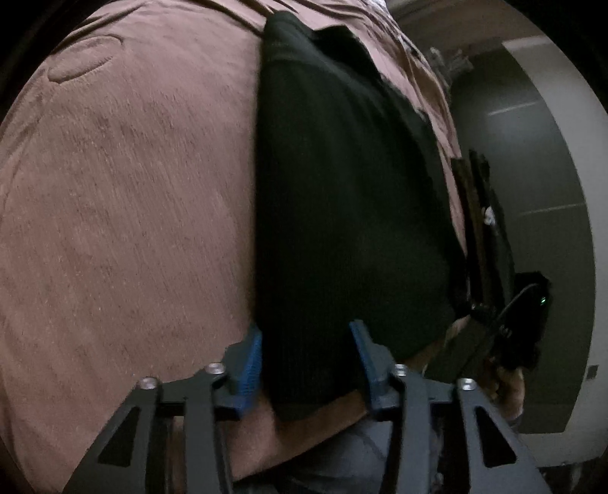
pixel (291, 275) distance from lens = 11.3 centimetres
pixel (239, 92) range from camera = 12.5 centimetres
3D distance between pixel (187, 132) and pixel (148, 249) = 6.7 centimetres
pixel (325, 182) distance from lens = 12.3 centimetres
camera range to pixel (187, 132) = 10.3 centimetres
